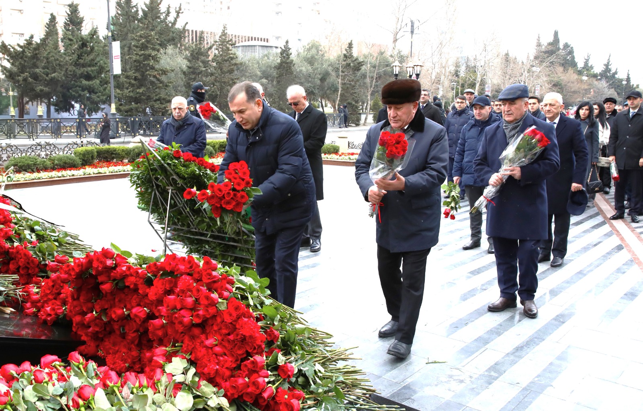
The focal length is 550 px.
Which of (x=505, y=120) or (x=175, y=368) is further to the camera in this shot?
(x=505, y=120)

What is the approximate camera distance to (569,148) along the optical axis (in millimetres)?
6086

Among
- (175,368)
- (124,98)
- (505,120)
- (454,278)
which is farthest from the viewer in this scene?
(124,98)

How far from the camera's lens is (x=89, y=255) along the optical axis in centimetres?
251

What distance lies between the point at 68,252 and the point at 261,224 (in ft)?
4.29

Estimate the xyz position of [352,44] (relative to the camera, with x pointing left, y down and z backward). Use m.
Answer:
(-2.80, -14.49, -49.28)

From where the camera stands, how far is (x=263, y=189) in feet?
12.5

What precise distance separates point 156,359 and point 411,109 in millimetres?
2383

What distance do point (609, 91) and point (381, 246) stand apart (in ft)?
242

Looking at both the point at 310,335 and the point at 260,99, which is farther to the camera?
the point at 260,99

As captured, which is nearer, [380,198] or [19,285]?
[19,285]

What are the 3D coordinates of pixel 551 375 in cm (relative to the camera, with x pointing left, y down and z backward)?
(-155, 114, -369)

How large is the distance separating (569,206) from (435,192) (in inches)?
124

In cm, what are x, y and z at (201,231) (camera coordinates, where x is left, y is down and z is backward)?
(81, 17, -371)

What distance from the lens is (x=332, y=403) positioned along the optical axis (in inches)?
87.4

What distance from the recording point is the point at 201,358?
6.93ft

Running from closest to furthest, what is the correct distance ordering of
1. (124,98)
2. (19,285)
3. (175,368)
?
(175,368) < (19,285) < (124,98)

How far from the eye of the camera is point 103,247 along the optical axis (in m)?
2.60

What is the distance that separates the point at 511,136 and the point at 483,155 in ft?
1.16

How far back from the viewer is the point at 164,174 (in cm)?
369

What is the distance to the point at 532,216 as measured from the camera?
4680 mm

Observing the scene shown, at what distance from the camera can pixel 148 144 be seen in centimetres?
403

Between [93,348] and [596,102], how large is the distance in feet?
36.4
